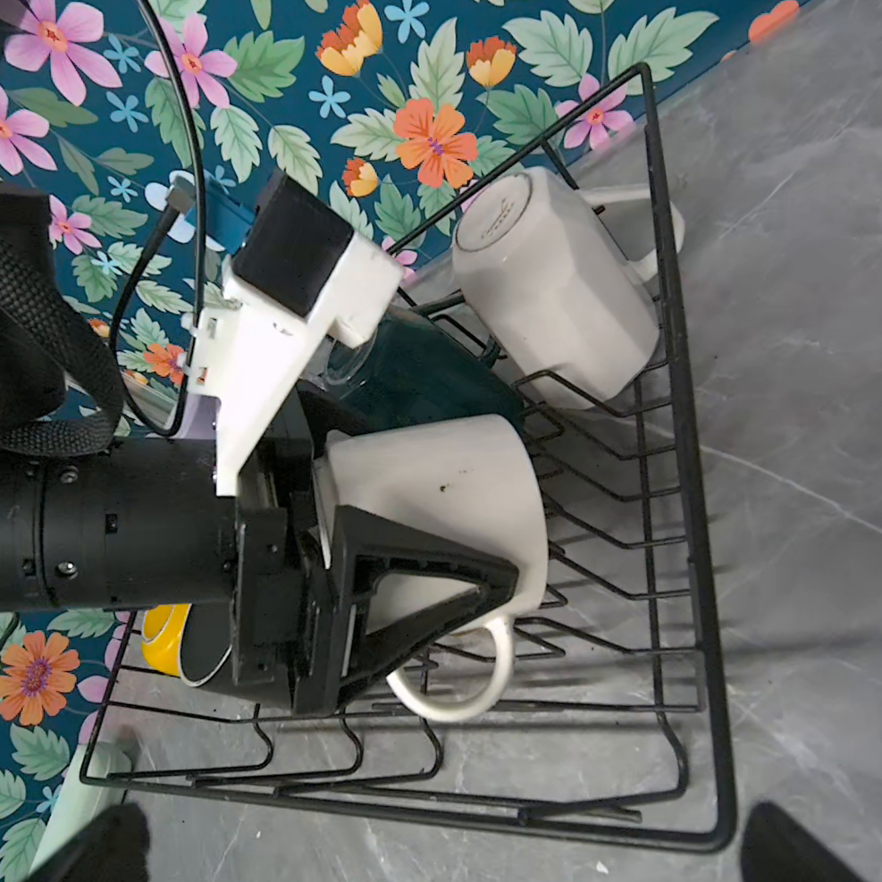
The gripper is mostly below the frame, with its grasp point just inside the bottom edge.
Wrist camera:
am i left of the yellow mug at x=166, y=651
nope
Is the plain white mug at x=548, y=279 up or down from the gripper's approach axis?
up
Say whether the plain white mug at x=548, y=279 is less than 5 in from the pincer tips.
nope
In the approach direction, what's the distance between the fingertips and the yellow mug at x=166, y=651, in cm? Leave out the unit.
26.1
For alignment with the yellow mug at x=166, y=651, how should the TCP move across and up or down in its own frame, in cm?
left 18.1 / down 19.1
